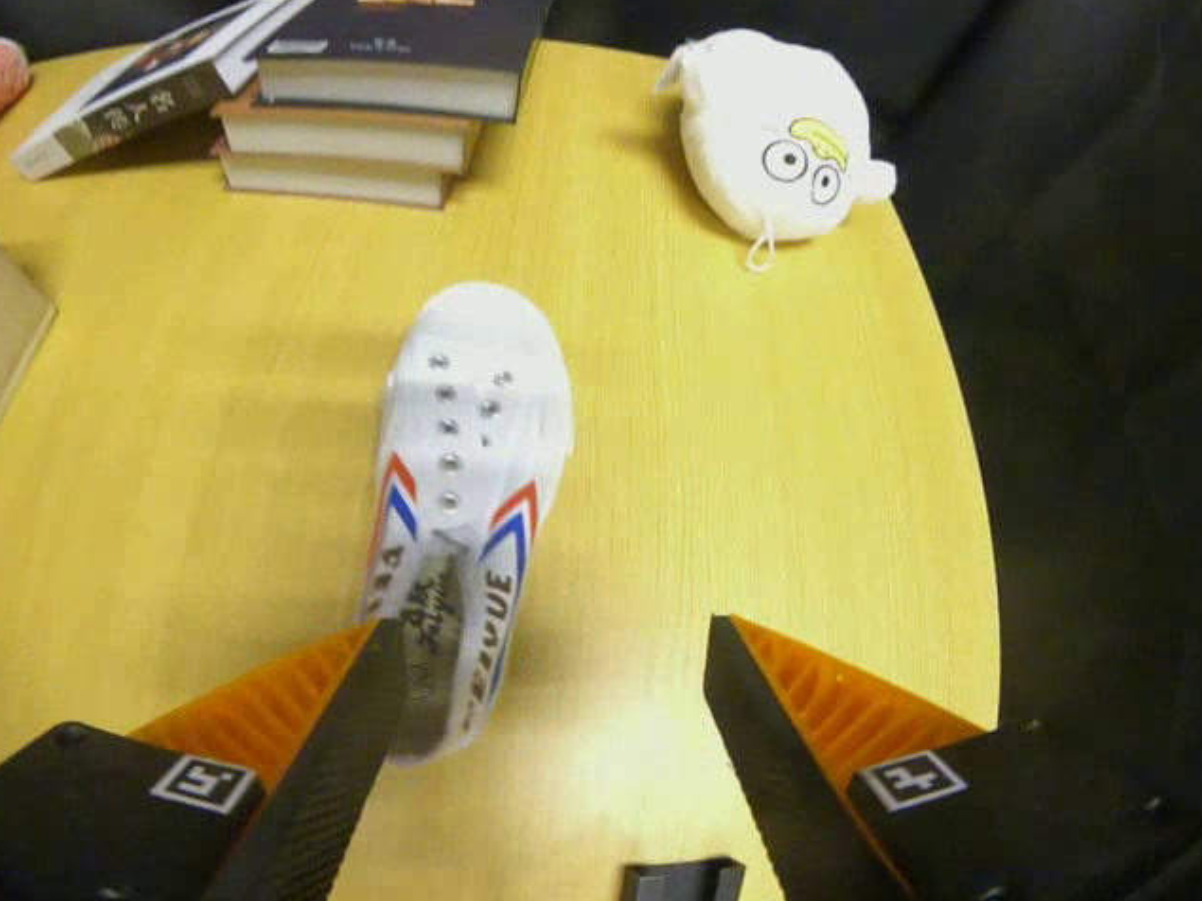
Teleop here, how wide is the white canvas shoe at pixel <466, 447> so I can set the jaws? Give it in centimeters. Approx. 6.6 cm.
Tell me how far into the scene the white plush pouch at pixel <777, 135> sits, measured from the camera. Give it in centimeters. Approx. 34.7 cm.
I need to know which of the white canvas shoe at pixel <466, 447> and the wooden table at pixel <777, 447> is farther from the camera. The wooden table.
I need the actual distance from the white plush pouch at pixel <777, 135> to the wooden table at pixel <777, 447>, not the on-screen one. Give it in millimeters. Approx. 224 mm.
